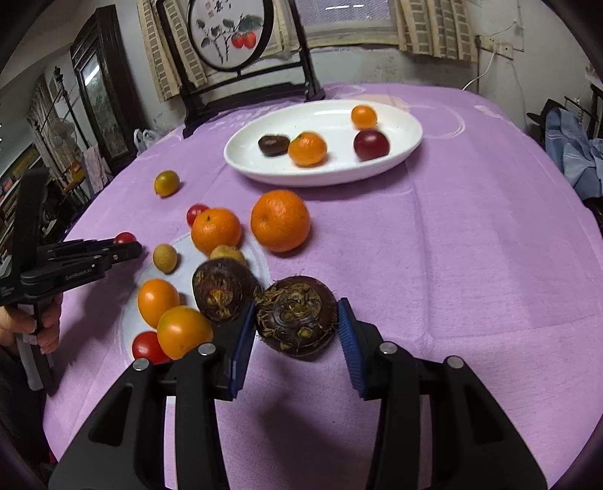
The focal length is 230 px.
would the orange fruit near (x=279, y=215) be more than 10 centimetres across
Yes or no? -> No.
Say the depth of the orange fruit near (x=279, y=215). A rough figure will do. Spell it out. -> Sixteen centimetres.
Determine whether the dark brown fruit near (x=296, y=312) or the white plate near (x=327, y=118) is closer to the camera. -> The dark brown fruit.
